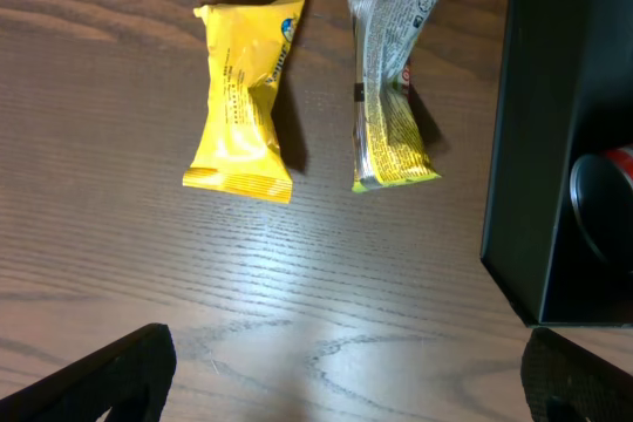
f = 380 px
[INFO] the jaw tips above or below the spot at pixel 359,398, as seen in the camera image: above
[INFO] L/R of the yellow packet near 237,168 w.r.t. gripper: left
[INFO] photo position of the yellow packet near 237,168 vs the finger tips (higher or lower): higher
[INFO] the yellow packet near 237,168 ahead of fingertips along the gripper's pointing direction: 13.6 cm
